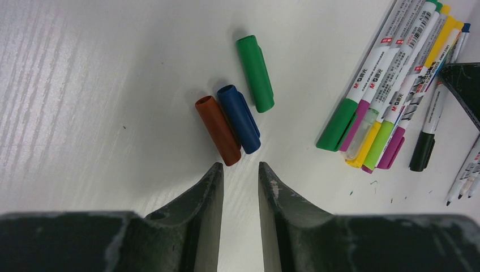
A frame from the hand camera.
1. Are my finger tips less than 30 mm off from the pen cap at <251, 54>? (yes/no)
No
2. Are my finger tips less than 160 mm off from the blue cap at <465, 29>? (yes/no)
No
3. Are my finger tips less than 30 mm off from the green cap at <335, 132>? (yes/no)
No
